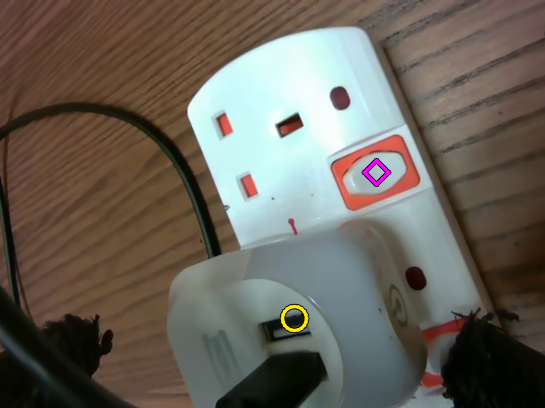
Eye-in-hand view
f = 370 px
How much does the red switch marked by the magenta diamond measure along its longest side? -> ~2.1 cm
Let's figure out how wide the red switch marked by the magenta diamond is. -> ~1.5 cm
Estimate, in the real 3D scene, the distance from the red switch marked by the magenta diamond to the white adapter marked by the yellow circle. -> ~4.7 cm
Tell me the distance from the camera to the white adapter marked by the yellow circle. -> ~8.1 cm
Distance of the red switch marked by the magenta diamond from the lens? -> ~10.3 cm
